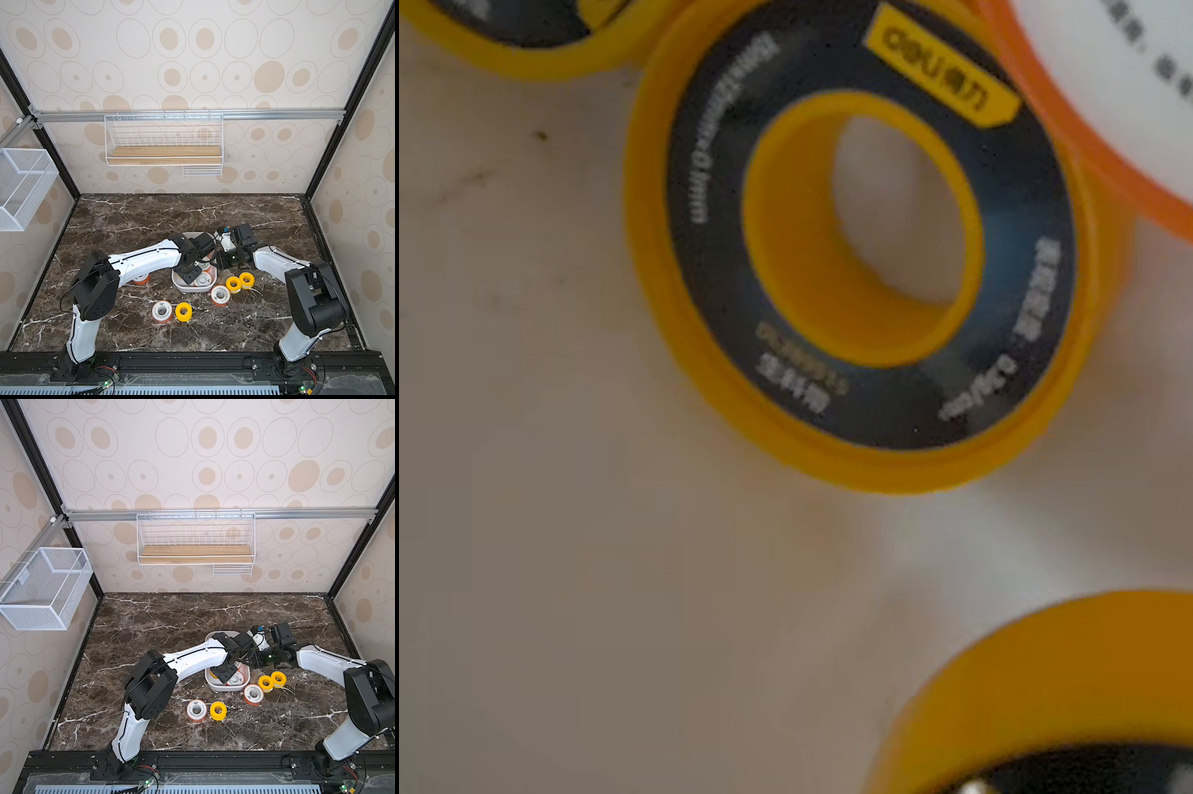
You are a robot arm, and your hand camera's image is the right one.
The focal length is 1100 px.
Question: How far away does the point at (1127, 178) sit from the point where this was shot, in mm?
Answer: 96 millimeters

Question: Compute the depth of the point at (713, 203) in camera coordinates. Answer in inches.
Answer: 5.2 inches

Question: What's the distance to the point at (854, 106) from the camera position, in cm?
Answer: 11.7 centimeters

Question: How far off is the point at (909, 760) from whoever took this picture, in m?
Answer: 0.084 meters

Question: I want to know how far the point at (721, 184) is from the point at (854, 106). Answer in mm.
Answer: 19 millimeters

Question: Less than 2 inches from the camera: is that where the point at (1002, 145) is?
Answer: no

